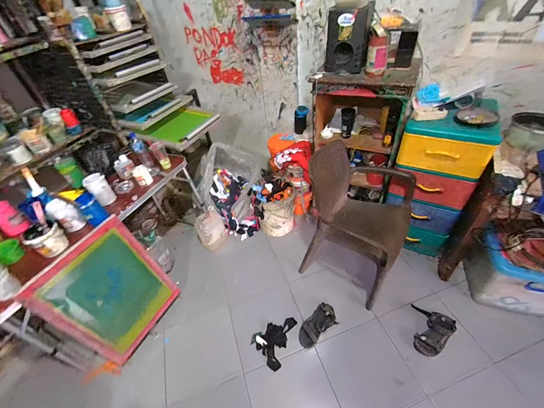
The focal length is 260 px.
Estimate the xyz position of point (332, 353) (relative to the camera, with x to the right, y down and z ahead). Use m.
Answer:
(0.319, 0.791, 1.368)

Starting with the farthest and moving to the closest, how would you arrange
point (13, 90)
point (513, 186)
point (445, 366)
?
point (13, 90), point (445, 366), point (513, 186)

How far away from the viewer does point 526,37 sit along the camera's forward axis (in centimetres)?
112.7

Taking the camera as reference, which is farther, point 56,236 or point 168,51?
point 168,51

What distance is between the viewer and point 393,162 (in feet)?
4.86

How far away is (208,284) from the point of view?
1.74m

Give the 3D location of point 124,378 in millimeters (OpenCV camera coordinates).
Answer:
(-784, 929, 1379)

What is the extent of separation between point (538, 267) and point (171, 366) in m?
1.87

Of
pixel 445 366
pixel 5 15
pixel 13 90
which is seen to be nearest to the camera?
pixel 445 366

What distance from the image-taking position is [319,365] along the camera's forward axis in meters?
1.34

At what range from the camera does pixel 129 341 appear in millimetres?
1393

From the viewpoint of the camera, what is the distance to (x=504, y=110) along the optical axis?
5.454 feet

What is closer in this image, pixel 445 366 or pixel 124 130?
pixel 445 366

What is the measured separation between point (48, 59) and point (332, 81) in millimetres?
1718

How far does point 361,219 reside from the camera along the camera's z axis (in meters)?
1.60

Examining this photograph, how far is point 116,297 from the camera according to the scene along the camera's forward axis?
1.34 m

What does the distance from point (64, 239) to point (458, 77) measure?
7.130ft

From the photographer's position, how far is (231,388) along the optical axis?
4.180 ft

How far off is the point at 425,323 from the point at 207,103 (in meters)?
2.31

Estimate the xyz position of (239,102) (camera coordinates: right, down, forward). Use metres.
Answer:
(-0.275, -0.867, 2.206)

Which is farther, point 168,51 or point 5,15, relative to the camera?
point 168,51

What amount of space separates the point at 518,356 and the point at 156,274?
1898mm

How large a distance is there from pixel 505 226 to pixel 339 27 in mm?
1270
